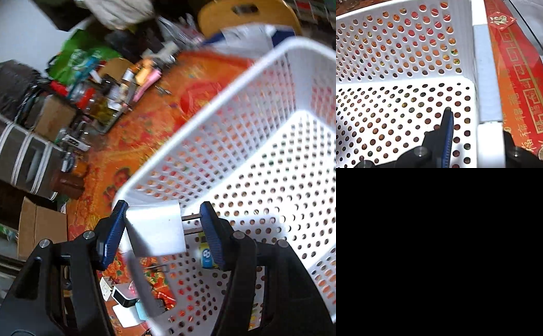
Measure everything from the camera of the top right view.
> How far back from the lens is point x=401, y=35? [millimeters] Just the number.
207
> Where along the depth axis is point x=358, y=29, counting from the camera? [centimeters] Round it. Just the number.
21
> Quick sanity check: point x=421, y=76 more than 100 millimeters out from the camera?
Yes.
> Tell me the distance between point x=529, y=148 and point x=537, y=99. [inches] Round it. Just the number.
3
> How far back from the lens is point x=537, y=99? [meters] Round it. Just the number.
0.21
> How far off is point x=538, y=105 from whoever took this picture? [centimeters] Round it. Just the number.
20
